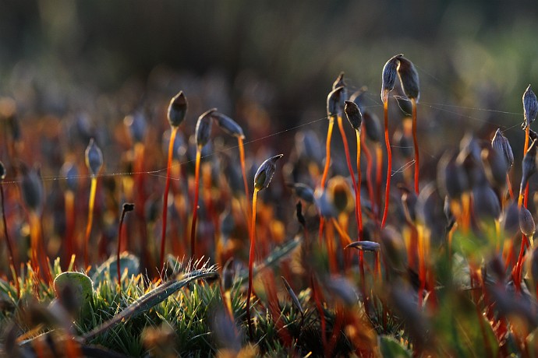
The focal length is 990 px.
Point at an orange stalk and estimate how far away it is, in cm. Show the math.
Pixel: (251, 262)
Endpoints: (251, 338), (254, 187)
Size in the image = √((254 - 251)² + (338 - 187)²) = 151 px
Real size ≈ 2.1 cm
Distance from the camera = focal length · real size / size in the image = 990 · 2.1 / 151 = 13.8 cm
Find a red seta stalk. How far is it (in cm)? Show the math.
Pixel: (165, 197)
Endpoints: (161, 268), (173, 127)
Size in the image = √((173 - 161)² + (268 - 127)²) = 142 px
Real size ≈ 2.3 cm
Distance from the camera = focal length · real size / size in the image = 990 · 2.3 / 142 = 16.0 cm
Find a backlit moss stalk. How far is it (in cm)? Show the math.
Pixel: (259, 185)
Endpoints: (251, 339), (265, 160)
Size in the image = √((265 - 251)² + (339 - 160)²) = 180 px
Real size ≈ 2.5 cm
Distance from the camera = focal length · real size / size in the image = 990 · 2.5 / 180 = 13.8 cm
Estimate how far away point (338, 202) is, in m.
0.16
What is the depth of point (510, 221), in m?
0.13
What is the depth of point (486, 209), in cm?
12.8
